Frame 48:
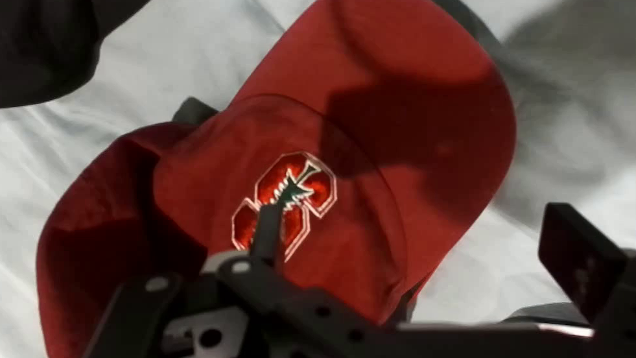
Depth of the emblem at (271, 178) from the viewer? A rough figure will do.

22 cm.

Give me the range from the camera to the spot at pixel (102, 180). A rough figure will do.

Roughly 23 cm from the viewpoint.

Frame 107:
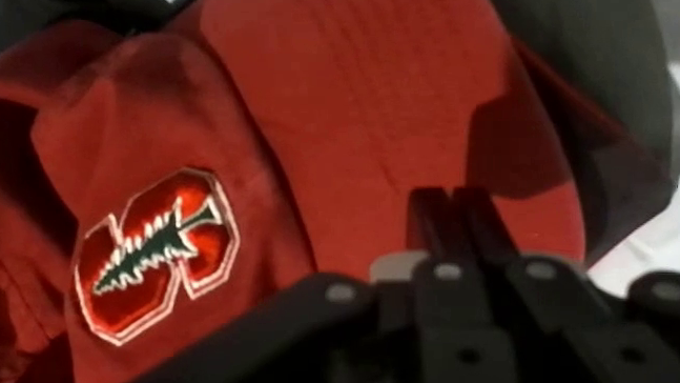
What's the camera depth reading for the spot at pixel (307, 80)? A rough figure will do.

Maybe 19 cm.

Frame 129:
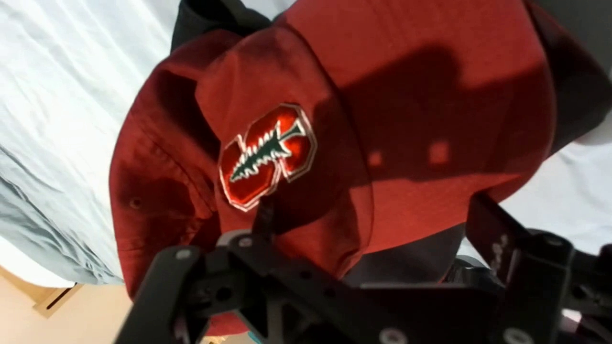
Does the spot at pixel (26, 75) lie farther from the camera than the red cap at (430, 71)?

yep

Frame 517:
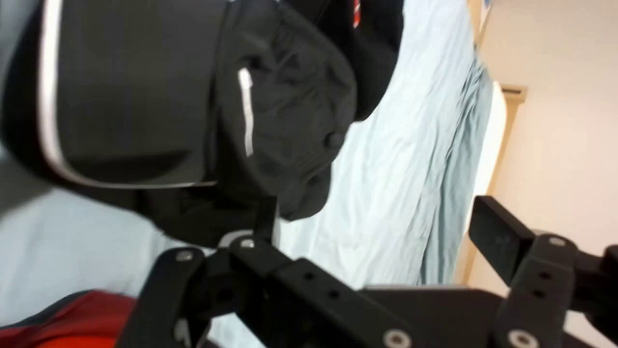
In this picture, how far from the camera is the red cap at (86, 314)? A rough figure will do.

23 cm, roughly.

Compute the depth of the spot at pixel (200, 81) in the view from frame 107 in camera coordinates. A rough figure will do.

It's roughly 20 cm from the lens.

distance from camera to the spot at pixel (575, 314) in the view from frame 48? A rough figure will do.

The spot at pixel (575, 314) in the view from frame 48 sits about 28 cm away.

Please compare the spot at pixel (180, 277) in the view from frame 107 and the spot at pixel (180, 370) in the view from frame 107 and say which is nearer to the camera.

The spot at pixel (180, 370) in the view from frame 107 sits closer.

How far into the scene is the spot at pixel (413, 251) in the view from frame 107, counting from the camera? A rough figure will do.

I'd estimate 15 cm.

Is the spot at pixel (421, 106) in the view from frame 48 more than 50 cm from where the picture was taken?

nope

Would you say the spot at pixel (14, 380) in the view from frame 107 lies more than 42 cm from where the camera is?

nope

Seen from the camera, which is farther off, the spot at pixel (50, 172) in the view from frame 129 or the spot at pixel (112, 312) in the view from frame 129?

The spot at pixel (112, 312) in the view from frame 129 is more distant.

